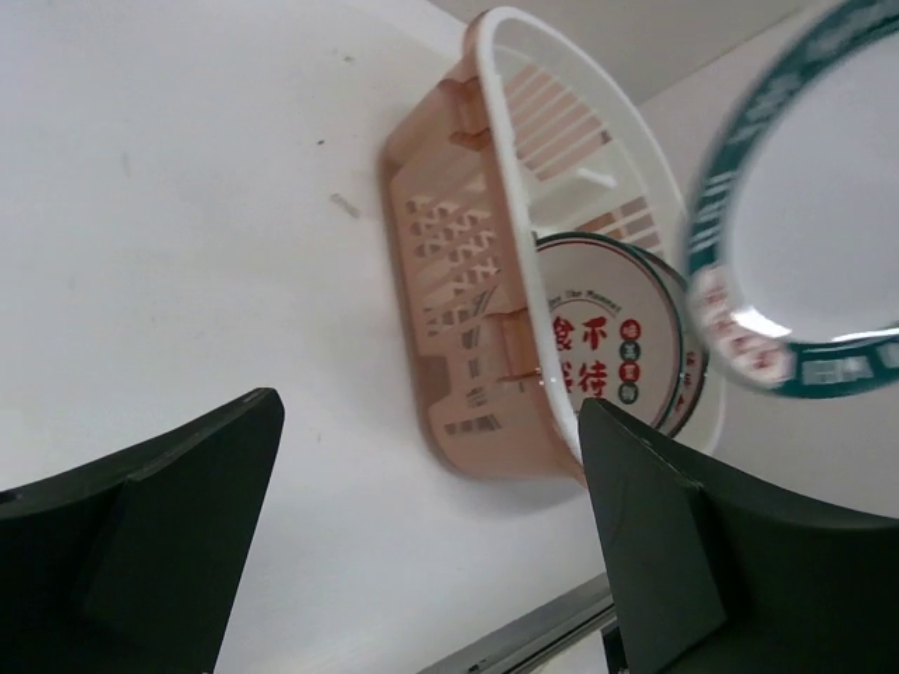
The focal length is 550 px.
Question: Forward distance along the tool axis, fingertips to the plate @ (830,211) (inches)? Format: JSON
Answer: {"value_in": 4.7}

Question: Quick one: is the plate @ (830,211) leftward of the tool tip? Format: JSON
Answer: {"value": false}

